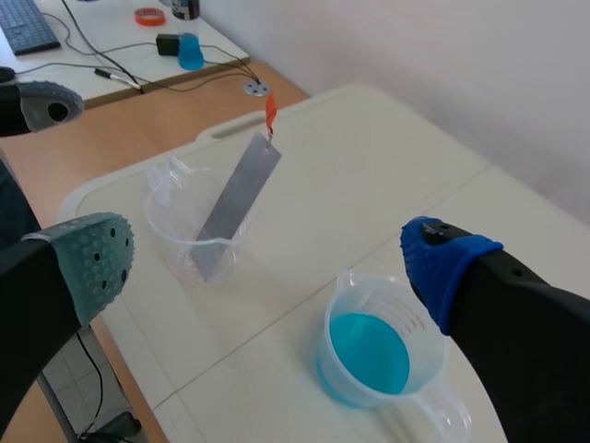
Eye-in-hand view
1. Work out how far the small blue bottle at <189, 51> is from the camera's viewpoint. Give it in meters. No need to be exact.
0.95
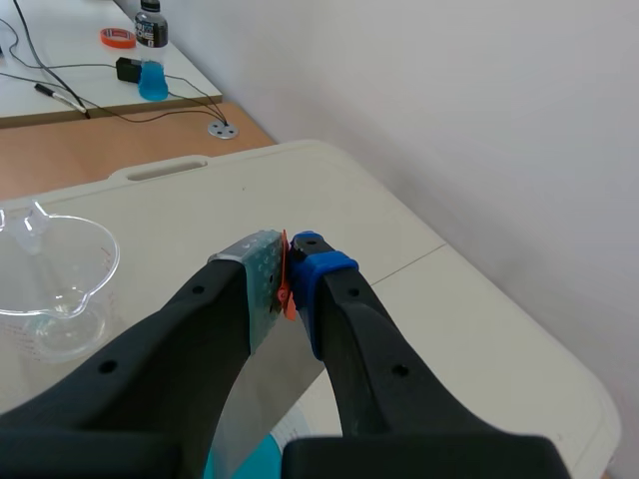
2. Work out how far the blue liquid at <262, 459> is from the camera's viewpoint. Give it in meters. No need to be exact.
0.27
